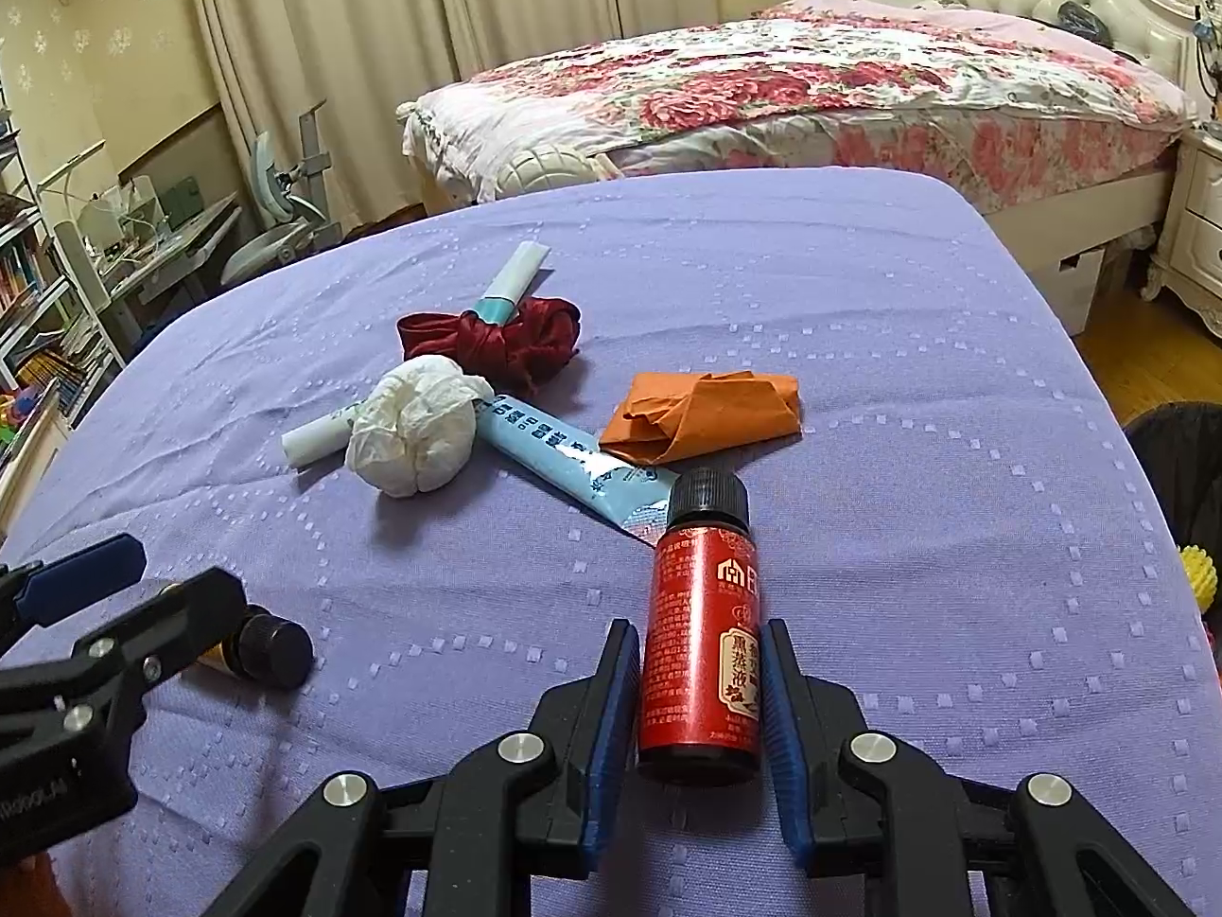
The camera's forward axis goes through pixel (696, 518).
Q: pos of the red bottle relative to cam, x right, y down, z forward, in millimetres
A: (0, 33, 101)
